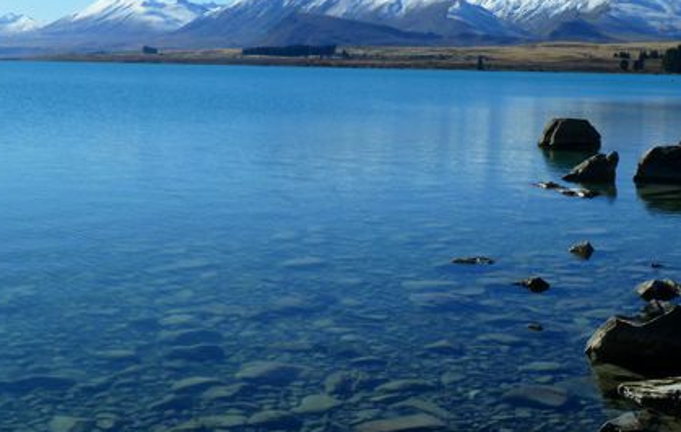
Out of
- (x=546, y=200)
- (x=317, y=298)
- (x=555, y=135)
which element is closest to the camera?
(x=317, y=298)

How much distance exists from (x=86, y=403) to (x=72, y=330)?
11.1 feet

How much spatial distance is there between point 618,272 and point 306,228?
8.22 metres

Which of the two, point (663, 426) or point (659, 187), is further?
point (659, 187)

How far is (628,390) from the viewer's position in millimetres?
14963

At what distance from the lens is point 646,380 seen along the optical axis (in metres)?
15.5

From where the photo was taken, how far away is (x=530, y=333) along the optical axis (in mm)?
17608

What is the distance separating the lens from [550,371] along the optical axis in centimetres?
1574

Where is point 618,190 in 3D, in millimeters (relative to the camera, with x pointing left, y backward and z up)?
(-10228, -37784, 937)

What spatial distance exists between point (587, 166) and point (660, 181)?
9.13 feet

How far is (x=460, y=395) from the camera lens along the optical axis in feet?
47.7

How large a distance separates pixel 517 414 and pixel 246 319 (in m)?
5.77

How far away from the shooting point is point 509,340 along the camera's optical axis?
1718 centimetres

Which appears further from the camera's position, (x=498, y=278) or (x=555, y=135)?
(x=555, y=135)

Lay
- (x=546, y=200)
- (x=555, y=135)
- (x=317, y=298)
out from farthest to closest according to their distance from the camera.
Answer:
(x=555, y=135)
(x=546, y=200)
(x=317, y=298)

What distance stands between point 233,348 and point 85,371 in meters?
2.47

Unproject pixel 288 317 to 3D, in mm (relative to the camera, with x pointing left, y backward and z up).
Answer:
(934, -18095, -1819)

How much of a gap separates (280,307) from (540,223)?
41.8ft

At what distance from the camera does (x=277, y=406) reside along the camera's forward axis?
545 inches

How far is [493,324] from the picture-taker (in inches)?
712

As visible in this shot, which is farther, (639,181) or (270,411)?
(639,181)

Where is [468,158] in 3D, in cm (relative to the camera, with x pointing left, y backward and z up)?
(-607, -4812, 274)

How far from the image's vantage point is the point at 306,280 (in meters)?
20.9
